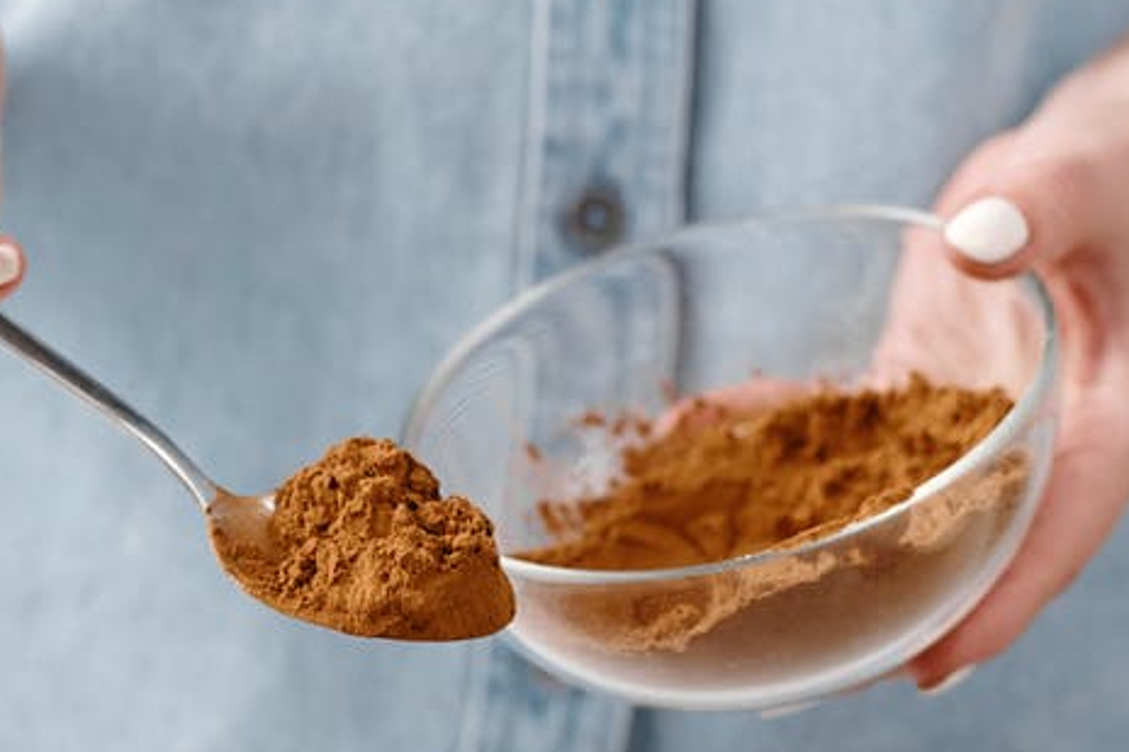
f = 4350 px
Pixel (195,23) or pixel (784,458): which one is nearer the camera? Pixel (784,458)
distance camera the clear glass bowl at (726,341) 84.4 cm
depth from camera for pixel (794,64) 93.0 cm
What's the camera depth reading for pixel (91,689)? 95.7 cm
